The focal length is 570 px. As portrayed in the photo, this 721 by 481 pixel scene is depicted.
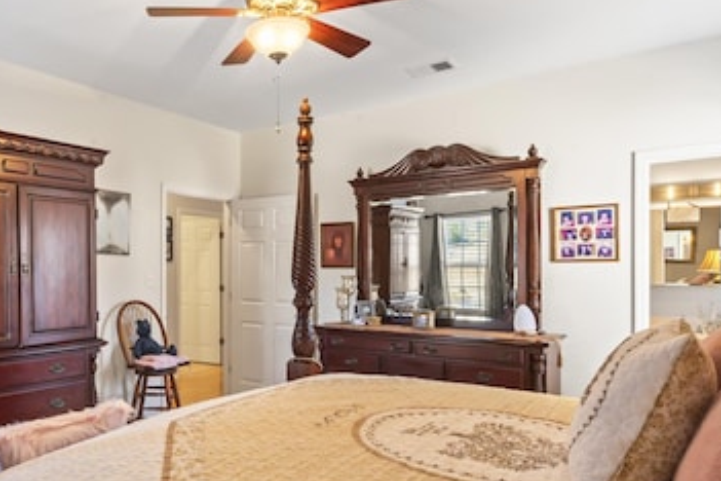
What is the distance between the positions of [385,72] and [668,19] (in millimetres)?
1538

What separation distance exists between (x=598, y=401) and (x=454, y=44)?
2.75m

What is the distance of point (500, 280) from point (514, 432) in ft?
8.77

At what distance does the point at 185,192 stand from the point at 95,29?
2009 millimetres

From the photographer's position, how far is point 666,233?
4326 mm

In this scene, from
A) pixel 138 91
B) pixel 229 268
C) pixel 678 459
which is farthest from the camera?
pixel 229 268

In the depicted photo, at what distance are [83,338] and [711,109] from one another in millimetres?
3904

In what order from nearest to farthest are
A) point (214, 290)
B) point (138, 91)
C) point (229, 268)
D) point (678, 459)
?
1. point (678, 459)
2. point (138, 91)
3. point (229, 268)
4. point (214, 290)

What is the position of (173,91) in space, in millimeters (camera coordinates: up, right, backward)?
(1095, -1387, -4040)

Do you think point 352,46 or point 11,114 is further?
point 11,114

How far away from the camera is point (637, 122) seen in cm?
398

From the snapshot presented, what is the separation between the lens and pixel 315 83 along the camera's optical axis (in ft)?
13.6

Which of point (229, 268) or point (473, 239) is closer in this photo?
point (473, 239)

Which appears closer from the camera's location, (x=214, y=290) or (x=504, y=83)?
(x=504, y=83)

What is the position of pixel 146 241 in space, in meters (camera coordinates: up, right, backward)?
(-0.01, -1.73, -4.37)

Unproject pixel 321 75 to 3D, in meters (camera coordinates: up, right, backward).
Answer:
(1.13, -0.30, -3.97)

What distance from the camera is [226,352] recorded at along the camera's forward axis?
534 cm

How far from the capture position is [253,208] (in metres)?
5.21

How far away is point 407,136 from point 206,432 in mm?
3545

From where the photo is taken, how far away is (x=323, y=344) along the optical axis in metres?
4.32

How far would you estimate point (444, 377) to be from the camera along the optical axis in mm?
3915

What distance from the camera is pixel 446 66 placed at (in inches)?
156

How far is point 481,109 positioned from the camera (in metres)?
4.42
